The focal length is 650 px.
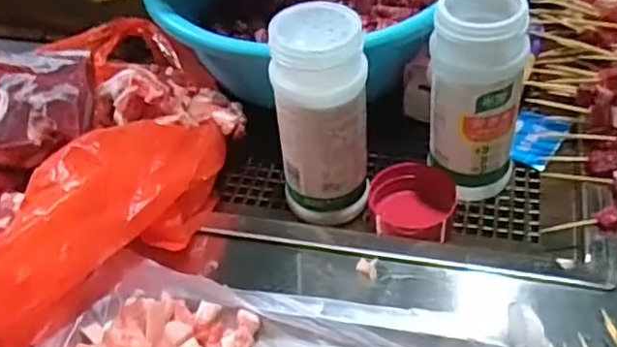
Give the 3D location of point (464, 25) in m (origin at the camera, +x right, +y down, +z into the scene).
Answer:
(0.100, -0.094, 0.412)

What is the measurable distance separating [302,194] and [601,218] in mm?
212

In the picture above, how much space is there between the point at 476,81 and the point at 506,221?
0.121 metres

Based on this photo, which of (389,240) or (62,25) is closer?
(389,240)

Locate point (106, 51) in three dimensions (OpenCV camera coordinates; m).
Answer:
(-0.195, -0.117, 0.631)

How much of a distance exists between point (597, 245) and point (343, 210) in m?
0.182

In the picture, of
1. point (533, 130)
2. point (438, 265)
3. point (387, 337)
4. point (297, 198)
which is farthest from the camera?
point (533, 130)

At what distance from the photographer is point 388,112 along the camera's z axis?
562mm

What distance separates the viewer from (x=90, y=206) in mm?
409

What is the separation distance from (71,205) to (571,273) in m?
0.324

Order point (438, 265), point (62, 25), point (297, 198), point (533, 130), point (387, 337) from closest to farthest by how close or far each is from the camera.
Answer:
point (387, 337) < point (438, 265) < point (297, 198) < point (533, 130) < point (62, 25)

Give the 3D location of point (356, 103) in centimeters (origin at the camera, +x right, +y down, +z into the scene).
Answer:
(3.2, -4.7, 43.3)

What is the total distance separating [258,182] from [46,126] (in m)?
0.167

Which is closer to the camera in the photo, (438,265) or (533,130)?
(438,265)

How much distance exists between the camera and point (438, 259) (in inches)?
17.43

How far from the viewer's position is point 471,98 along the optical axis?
43.2 centimetres

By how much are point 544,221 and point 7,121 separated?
39.8 cm

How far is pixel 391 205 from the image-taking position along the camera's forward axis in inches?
19.87

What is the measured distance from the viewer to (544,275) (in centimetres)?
42.7

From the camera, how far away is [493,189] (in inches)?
20.22

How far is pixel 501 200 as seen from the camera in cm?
49.9

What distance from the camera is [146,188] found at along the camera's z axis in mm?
440

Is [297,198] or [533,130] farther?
[533,130]
